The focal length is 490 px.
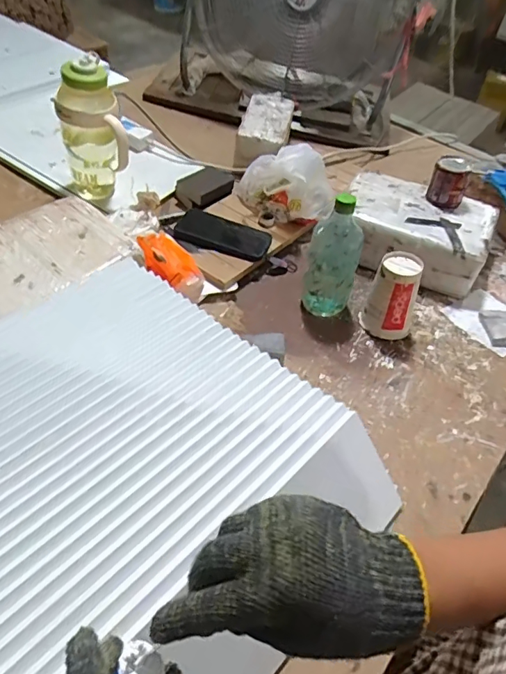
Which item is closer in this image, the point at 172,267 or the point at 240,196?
the point at 172,267

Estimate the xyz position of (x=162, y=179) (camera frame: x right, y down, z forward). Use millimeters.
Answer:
(-198, -343, 1076)

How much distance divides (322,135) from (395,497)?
0.991 metres

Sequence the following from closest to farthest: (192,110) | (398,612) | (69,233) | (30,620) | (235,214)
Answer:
(398,612)
(30,620)
(69,233)
(235,214)
(192,110)

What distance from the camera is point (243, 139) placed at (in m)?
1.078

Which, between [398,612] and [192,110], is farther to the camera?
[192,110]

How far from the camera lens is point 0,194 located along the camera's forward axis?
3.185ft

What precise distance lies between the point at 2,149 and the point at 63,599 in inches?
37.64

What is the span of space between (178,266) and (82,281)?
169 mm

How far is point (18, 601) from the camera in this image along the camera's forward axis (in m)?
0.435

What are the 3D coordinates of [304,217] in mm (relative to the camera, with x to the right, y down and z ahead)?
(99, -230, 953)

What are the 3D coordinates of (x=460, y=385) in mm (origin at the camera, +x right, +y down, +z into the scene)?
(311, 74, 742)

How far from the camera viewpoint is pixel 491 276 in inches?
36.65

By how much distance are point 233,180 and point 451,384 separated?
614 millimetres

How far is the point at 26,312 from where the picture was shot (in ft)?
2.148

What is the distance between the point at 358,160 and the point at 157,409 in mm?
929

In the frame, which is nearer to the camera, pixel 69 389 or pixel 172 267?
pixel 69 389

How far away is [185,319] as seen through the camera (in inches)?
26.10

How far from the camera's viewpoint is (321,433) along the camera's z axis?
0.560 metres

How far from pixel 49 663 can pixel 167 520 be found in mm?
148

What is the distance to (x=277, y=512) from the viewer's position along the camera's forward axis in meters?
0.301

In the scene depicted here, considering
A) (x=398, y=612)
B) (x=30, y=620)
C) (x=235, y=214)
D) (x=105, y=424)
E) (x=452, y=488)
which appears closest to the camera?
(x=398, y=612)

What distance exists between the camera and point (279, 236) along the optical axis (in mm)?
938
